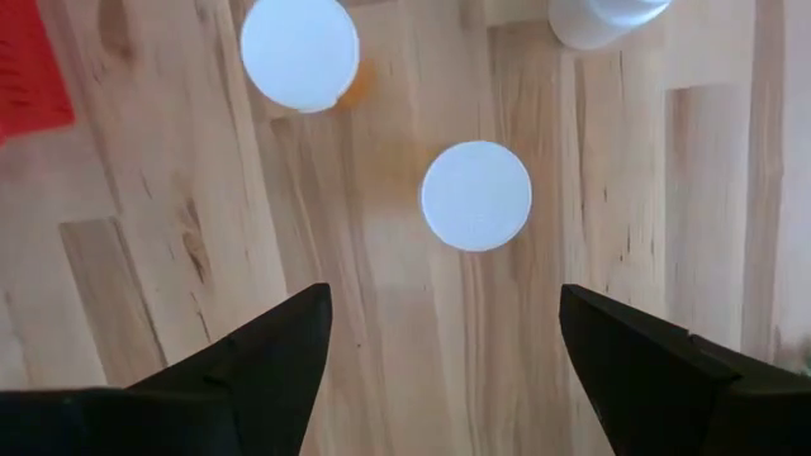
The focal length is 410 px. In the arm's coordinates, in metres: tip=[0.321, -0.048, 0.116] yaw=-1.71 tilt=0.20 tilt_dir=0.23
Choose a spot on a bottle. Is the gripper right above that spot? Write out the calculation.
Bottle: pixel (589, 23)
Going straight down, the gripper lands at: (447, 249)
Offset right in the image ≈ 0.060 m
Offset up in the image ≈ 0.094 m
Image right, in the arm's axes = (cos(yaw), sin(yaw)) = (cos(-1.71), sin(-1.71)) = (-0.139, -0.990)
Image up, in the arm's axes = (-sin(yaw), cos(yaw)) = (0.990, -0.139)
Move = offset right × image right + offset up × image up = 0.060 × (-0.139, -0.990) + 0.094 × (0.990, -0.139) = (0.085, -0.072) m
Target = tip + move = (0.321, -0.048) + (0.085, -0.072) = (0.406, -0.120) m
Length of the move = √(0.085² + (-0.072)²) = 0.111 m
Lined up (within 0.02 m)? 0.111 ≥ 0.02, so no
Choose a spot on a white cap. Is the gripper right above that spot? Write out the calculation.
White cap: pixel (477, 185)
Going straight down, the gripper lands at: (447, 249)
Offset right in the image ≈ 0.011 m
Offset up in the image ≈ 0.027 m
Image right, in the arm's axes = (cos(yaw), sin(yaw)) = (cos(-1.71), sin(-1.71)) = (-0.139, -0.990)
Image up, in the arm's axes = (-sin(yaw), cos(yaw)) = (0.990, -0.139)
Move = offset right × image right + offset up × image up = 0.011 × (-0.139, -0.990) + 0.027 × (0.990, -0.139) = (0.025, -0.015) m
Target = tip + move = (0.321, -0.048) + (0.025, -0.015) = (0.346, -0.063) m
Length of the move = √(0.025² + (-0.015)²) = 0.029 m
Lined up (within 0.02 m)? 0.029 ≥ 0.02, so no
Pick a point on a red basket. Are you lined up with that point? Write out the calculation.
Red basket: pixel (34, 100)
Going straight down, the gripper lands at: (447, 249)
Offset right in the image ≈ -0.203 m
Offset up in the image ≈ 0.065 m
Image right, in the arm's axes = (cos(yaw), sin(yaw)) = (cos(-1.71), sin(-1.71)) = (-0.139, -0.990)
Image up, in the arm's axes = (-sin(yaw), cos(yaw)) = (0.990, -0.139)
Move = offset right × image right + offset up × image up = -0.203 × (-0.139, -0.990) + 0.065 × (0.990, -0.139) = (0.093, 0.192) m
Target = tip + move = (0.321, -0.048) + (0.093, 0.192) = (0.414, 0.144) m
Length of the move = √(0.093² + 0.192²) = 0.213 m
Lined up (within 0.02 m)? 0.213 ≥ 0.02, so no
